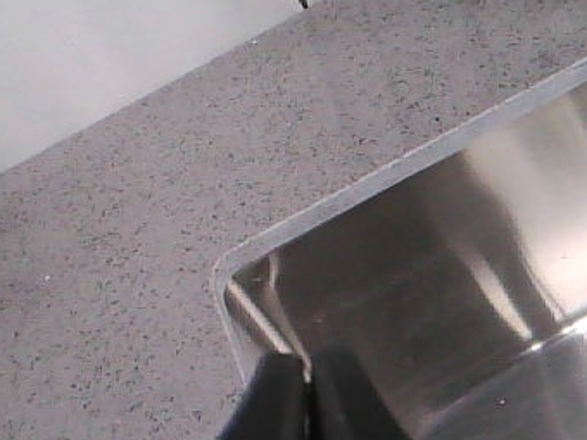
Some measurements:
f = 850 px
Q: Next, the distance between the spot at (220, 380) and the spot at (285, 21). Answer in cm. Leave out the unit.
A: 27.6
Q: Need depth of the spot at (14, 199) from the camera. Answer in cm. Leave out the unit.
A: 56.2
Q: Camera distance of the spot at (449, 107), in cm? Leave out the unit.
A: 46.5
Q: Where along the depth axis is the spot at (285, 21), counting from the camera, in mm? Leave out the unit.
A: 577
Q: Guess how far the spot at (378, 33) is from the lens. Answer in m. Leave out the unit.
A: 0.531
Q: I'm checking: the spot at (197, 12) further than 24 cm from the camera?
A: Yes.
